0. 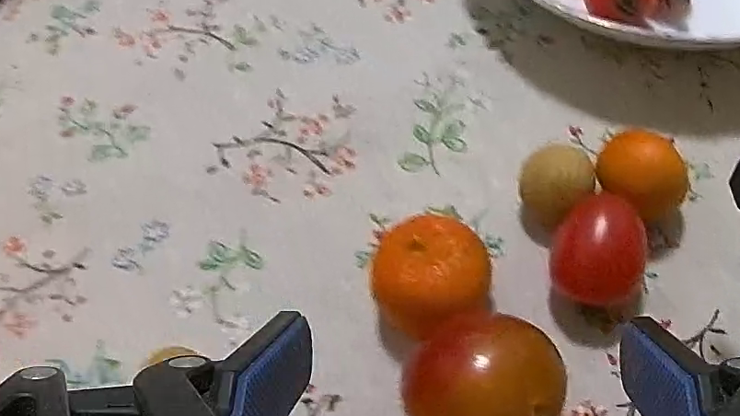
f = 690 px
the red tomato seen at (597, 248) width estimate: 3cm
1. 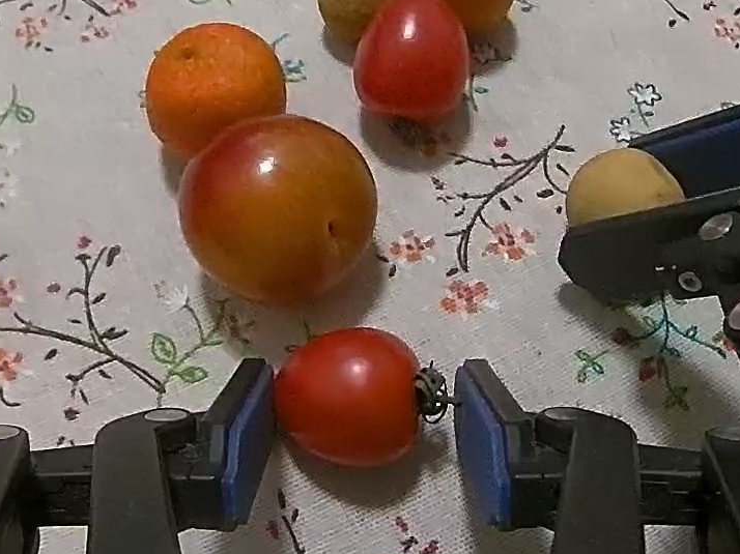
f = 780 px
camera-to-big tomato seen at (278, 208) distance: 15cm
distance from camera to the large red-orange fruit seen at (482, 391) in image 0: 16cm
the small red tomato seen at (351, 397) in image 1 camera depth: 14cm
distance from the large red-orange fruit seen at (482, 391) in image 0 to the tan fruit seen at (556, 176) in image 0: 8cm
